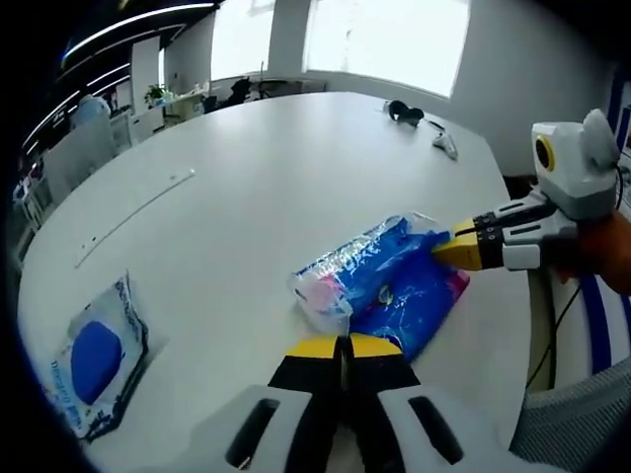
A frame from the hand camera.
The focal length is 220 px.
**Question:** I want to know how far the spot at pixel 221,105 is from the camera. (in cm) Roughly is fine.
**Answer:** 195

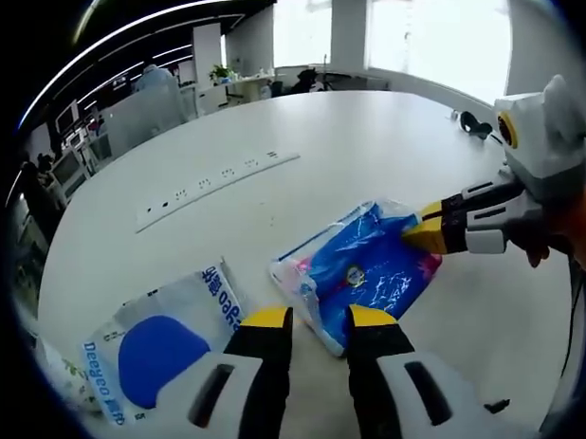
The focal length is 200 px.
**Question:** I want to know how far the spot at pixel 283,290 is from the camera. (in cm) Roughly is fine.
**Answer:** 16

